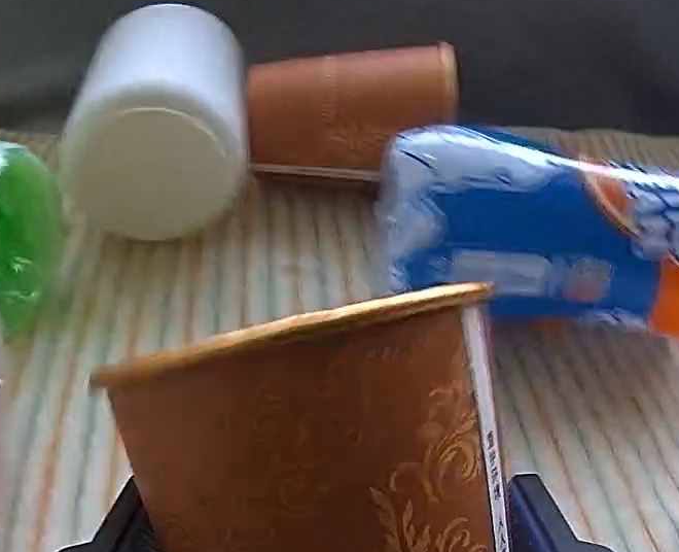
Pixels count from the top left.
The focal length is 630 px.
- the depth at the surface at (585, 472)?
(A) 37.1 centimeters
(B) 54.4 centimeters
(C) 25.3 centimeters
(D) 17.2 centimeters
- D
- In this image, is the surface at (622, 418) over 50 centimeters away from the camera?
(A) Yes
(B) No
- B
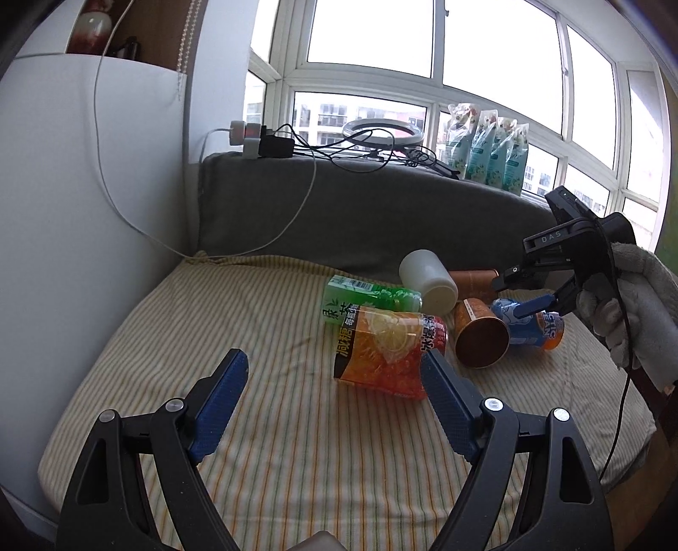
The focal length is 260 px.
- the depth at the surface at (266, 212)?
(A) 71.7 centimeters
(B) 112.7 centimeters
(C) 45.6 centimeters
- C
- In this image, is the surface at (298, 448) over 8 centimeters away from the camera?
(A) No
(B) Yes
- B
